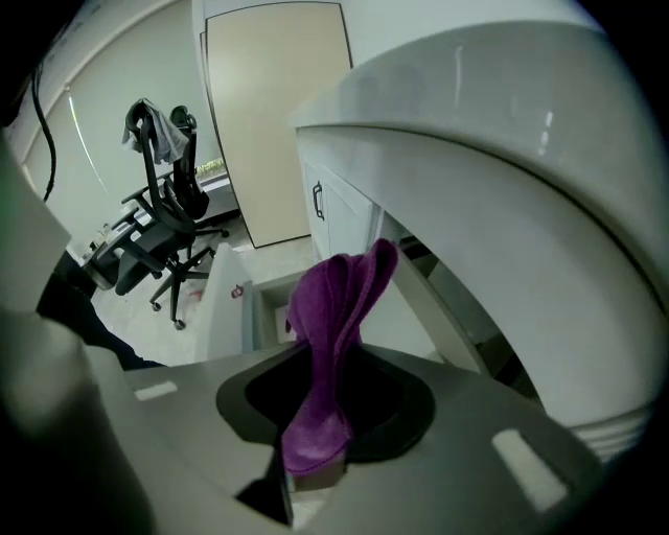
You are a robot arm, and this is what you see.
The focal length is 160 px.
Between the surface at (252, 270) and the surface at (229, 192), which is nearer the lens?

When the surface at (229, 192) and the surface at (252, 270) are compared by distance to the camera, the closer is the surface at (252, 270).

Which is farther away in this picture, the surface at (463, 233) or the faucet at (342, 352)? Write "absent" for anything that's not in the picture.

absent

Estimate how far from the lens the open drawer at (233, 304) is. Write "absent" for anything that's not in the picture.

From the lens, the open drawer at (233, 304) is about 16.1 centimetres away.

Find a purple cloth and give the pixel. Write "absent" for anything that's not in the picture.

(341, 293)

